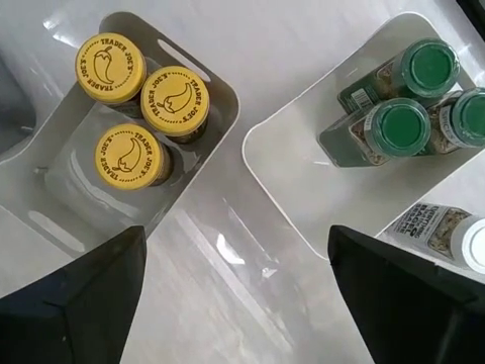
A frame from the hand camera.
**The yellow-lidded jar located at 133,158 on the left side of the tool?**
Yes.

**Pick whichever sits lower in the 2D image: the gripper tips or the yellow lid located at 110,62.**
The gripper tips.

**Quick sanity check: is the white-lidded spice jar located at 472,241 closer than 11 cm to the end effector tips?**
No.

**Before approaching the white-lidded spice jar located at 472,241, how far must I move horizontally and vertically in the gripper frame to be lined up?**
Right 19.3 cm and down 7.5 cm.

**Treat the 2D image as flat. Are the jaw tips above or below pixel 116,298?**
Above.

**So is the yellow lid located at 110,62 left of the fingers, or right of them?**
Left.

